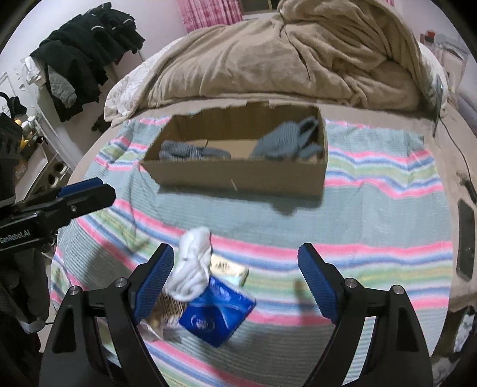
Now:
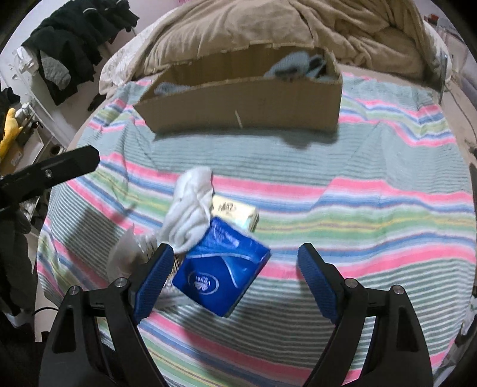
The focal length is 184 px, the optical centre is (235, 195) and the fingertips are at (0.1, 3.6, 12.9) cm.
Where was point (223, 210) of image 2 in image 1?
[219, 268]
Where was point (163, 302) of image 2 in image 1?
[169, 333]
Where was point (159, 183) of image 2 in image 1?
[165, 234]
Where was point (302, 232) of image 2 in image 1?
[281, 289]
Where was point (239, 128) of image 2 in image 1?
[235, 192]
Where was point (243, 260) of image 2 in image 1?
[234, 310]
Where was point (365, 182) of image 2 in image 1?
[340, 246]
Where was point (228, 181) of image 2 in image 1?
[224, 241]
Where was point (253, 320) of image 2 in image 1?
[241, 351]
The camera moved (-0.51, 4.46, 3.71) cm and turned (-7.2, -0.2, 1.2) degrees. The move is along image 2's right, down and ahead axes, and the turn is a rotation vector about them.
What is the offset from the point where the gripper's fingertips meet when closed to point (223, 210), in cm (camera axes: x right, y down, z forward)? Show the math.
Same point in image 1: (219, 268)
Lens distortion: too large to triangulate
Depth ≈ 17.0 cm
Right of the camera = (x - centre x) · depth / focal length = (223 - 235) · 17.0 / 184 = -1.1 cm
Down from the camera = (y - centre y) · depth / focal length = (210 - 195) · 17.0 / 184 = 1.4 cm
From the fingertips = (right, down, depth) - fingertips = (-1.1, 1.4, 17.0) - (0.1, 3.6, 12.9) = (-1.2, -2.2, 4.1) cm
Between the fingers? no
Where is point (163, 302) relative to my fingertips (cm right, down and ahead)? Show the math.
Same point in image 1: (169, 333)
Lens distortion: too large to triangulate
Depth ≈ 15.5 cm
Right of the camera ≈ -7.4 cm
Down from the camera ≈ 11.0 cm
From the fingertips = (right, down, depth) - fingertips = (-7.4, 11.0, 15.5) - (0.1, 3.6, 12.9) = (-7.5, 7.4, 2.6) cm
Between the fingers? no
